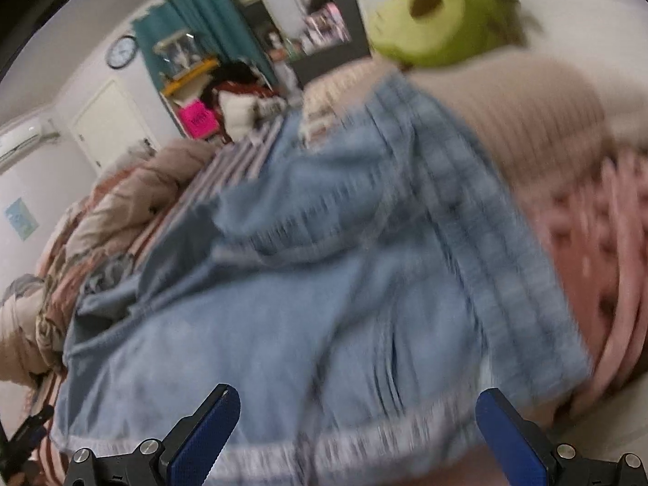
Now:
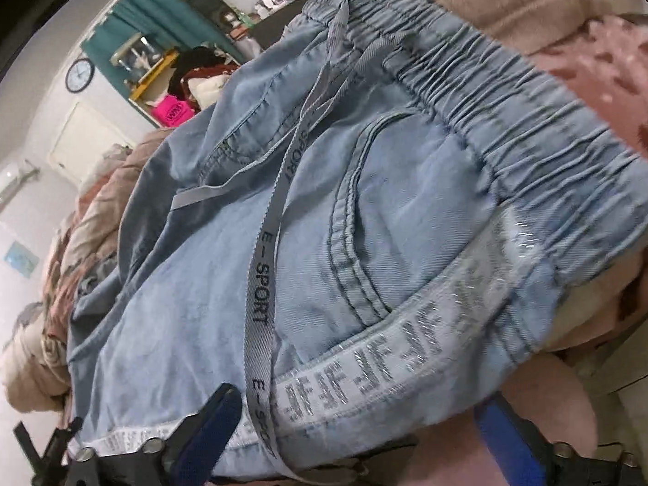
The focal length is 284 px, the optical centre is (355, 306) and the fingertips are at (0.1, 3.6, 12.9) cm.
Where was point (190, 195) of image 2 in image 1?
[236, 257]
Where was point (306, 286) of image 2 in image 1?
[353, 381]
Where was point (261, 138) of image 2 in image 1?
[314, 235]
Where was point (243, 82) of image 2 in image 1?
[303, 168]
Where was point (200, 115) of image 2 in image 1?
[254, 178]
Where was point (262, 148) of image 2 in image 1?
[314, 243]
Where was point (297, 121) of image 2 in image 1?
[351, 237]
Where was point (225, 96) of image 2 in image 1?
[283, 174]
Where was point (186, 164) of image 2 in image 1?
[236, 224]
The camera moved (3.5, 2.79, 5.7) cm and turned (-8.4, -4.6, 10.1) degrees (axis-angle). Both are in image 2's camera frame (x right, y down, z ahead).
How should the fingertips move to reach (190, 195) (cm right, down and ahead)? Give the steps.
In image 1: (236, 257)
Lens distortion: too large to triangulate
Depth: about 19.5 cm
Right of the camera: about -13.8 cm
Down from the camera: about -9.3 cm
Offset = (right, down, depth) - fingertips = (-13.8, -9.3, 19.5) - (0.1, 3.6, 12.9) = (-13.9, -12.9, 6.6) cm
Between the fingers? no
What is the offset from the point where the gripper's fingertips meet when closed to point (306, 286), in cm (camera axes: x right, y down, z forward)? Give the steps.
In image 1: (353, 381)
Lens distortion: small
With the camera's turn undone = (353, 381) rotated by (8.4, 4.6, -10.1) degrees = (385, 335)
Shift in x = 385 - 306 = 79 px
Pixels from centre = 385 - 355 = 30 px
Depth = (focal length * move right - pixels from centre * move ahead) / shift = (284 * 3.5 - 30 * 5.7) / 79 = (994 - 171) / 79 = 823 / 79 = 10.4 cm
Right of the camera = (x - centre x) * depth / focal length = (306 - 355) * 10.4 / 284 = -1.8 cm
Down from the camera = (y - centre y) * depth / focal length = (286 - 306) * 10.4 / 284 = -0.7 cm
Offset = (right, down, depth) - fingertips = (-1.8, -0.7, 10.4) - (0.1, 3.6, 12.9) = (-1.9, -4.3, -2.5) cm
Between the fingers? no
